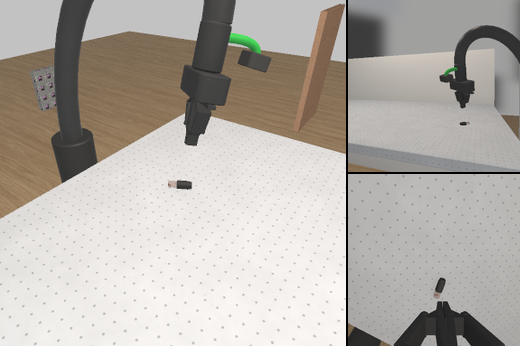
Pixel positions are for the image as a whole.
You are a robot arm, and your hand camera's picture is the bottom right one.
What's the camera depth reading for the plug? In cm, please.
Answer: 20.8
